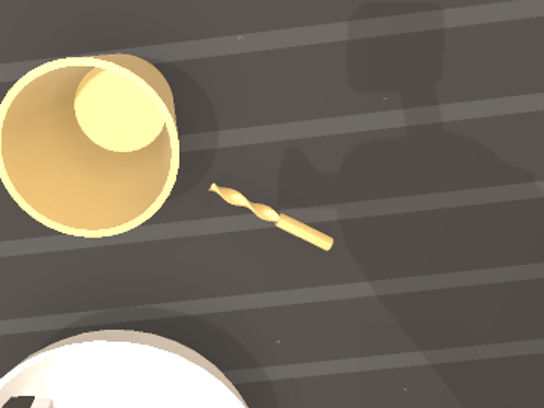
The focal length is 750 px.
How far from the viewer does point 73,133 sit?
0.351 m

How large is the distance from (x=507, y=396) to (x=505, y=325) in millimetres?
44

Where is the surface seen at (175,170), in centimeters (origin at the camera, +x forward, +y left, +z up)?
(29.0, 3.7, 1.3)

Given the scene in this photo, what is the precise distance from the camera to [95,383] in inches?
16.12

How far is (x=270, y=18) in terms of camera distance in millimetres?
348

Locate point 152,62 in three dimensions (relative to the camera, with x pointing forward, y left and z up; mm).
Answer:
(354, 57, 67)

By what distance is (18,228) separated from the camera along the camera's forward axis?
0.382 m

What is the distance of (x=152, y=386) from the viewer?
16.16 inches

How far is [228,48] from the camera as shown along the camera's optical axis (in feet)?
1.158

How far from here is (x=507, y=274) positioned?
395 millimetres

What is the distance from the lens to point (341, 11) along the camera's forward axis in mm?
348
